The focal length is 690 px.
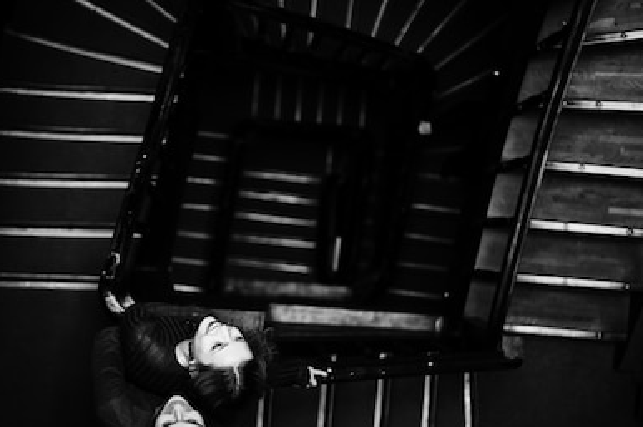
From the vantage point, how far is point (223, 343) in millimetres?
2957

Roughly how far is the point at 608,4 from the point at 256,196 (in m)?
3.65

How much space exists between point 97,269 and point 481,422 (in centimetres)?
272

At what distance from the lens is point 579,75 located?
432 cm

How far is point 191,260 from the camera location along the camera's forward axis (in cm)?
647

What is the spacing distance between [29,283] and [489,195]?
10.3 ft

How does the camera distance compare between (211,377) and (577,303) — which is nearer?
(211,377)

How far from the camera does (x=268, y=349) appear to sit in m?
3.52

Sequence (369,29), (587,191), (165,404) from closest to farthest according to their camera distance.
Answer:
(165,404) < (587,191) < (369,29)

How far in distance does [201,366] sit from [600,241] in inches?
109

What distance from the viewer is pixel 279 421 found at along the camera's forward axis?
419cm

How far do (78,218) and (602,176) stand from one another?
3.42 m

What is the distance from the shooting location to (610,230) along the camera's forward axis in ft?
14.4

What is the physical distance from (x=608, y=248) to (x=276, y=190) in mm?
3425

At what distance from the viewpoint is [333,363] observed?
3747mm

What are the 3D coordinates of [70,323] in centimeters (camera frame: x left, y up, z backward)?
(168, -73, -449)

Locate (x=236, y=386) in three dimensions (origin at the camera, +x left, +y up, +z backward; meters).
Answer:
(0.36, -0.74, -2.91)

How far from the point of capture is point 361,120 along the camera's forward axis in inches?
266

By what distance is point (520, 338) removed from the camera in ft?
14.6

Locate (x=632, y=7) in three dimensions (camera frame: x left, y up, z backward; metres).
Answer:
(-1.80, 1.20, -4.24)

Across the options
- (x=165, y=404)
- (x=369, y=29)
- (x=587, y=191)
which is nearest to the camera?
(x=165, y=404)

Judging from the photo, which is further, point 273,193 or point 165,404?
point 273,193

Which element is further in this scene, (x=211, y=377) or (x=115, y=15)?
(x=115, y=15)
